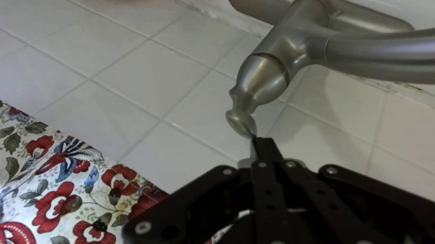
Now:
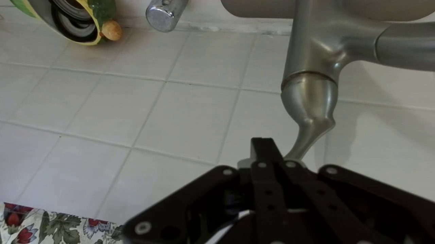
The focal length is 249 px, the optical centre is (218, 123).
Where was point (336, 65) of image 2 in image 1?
[296, 61]
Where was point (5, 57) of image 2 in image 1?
out of view
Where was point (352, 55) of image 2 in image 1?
[311, 57]
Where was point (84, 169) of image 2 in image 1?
[34, 80]
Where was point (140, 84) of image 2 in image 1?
[124, 32]
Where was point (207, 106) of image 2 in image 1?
[177, 71]
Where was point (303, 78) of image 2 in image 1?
[263, 59]
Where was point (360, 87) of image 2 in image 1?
[316, 104]
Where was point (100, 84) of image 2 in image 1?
[88, 19]
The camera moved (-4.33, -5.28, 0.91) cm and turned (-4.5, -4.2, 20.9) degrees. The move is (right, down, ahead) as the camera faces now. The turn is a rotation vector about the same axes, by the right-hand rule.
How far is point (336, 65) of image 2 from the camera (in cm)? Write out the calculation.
In image 1: (296, 61)
Lens distortion: small
With the camera's turn undone = (296, 61) rotated by (4.5, 4.2, -20.9) degrees = (286, 10)
Disparity in y = 10 - 65 = -55 px
Pixels from centre = 10 - 123 = -113 px
Depth = (focal length × move down - pixels from centre × move ahead) / disparity = (249 × (-5.28) - (-113) × 0.91) / (-55) = (-1314.72 - (-102.83)) / (-55) = -1211.89 / (-55) = 22.0 cm
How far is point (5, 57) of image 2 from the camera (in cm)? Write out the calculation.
In image 1: out of view, so can't triangulate
Depth by eye ≈ 45.6 cm
